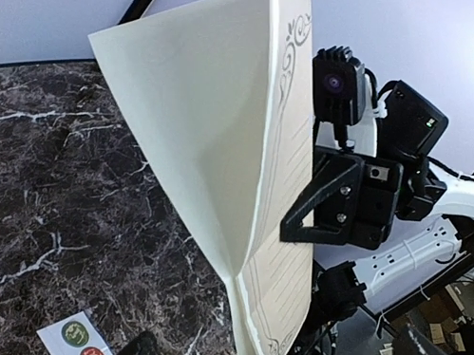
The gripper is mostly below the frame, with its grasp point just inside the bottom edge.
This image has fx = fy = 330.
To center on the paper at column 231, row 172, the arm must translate left.
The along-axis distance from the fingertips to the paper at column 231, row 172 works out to 57 mm.
